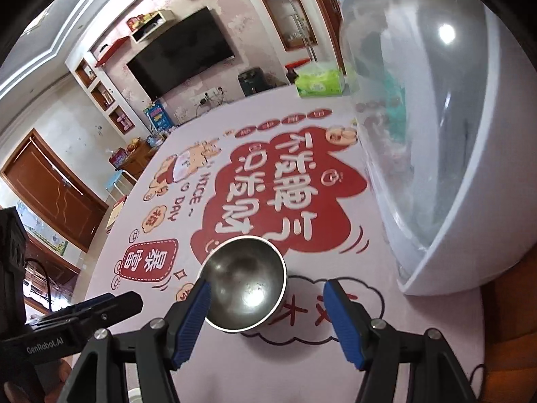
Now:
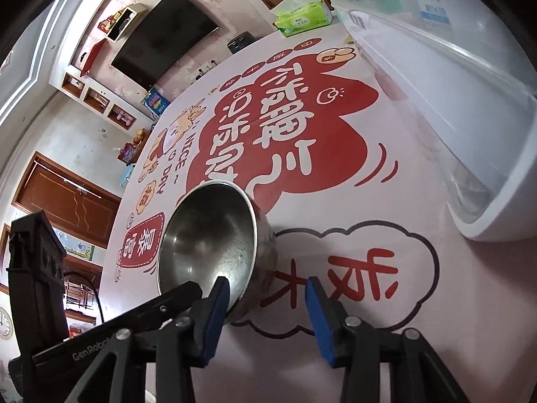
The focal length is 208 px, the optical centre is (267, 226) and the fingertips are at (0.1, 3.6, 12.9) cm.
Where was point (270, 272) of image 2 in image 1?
[284, 302]
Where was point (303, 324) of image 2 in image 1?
[298, 336]
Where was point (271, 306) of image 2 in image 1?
[276, 324]
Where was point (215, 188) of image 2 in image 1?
[251, 242]
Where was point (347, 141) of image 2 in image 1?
[338, 220]
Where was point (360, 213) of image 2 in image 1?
[340, 271]
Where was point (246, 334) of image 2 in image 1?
[256, 342]
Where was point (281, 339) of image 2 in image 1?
[282, 346]
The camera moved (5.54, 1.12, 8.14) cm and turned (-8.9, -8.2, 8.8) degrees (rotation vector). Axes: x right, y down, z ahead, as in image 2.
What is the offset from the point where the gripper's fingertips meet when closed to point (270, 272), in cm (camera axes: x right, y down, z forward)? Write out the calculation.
In image 1: (284, 302)
Lens distortion: small
With the camera's turn undone = (284, 302) rotated by (8.9, 8.2, -8.8) degrees = (322, 263)
Shift in x = 322 - 270 = 52 px
Pixels from centre = 322 - 267 = 55 px
Depth = (focal length × move right - pixels from centre × move ahead) / shift = (208 × 5.54 - 55 × 8.14) / 52 = (1152.32 - 447.7) / 52 = 704.62 / 52 = 13.6 cm
Right of the camera = (x - centre x) × depth / focal length = (270 - 267) × 13.6 / 208 = 0.2 cm
Down from the camera = (y - centre y) × depth / focal length = (272 - 226) × 13.6 / 208 = 3.0 cm
Offset = (right, down, depth) - fingertips = (0.2, 3.0, 13.6) - (0.1, 3.6, 12.9) = (0.1, -0.6, 0.7) cm
Would closing now pinch that exact spot? maybe
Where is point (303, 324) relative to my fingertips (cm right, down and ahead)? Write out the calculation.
In image 1: (298, 336)
Lens distortion: too large to triangulate
Estimated depth ≈ 13.5 cm
Right of the camera ≈ 2.5 cm
Down from the camera ≈ 6.9 cm
Offset = (right, down, depth) - fingertips = (2.5, 6.9, 13.5) - (0.1, 3.6, 12.9) = (2.4, 3.3, 0.6) cm
Would closing now pinch that exact spot? no
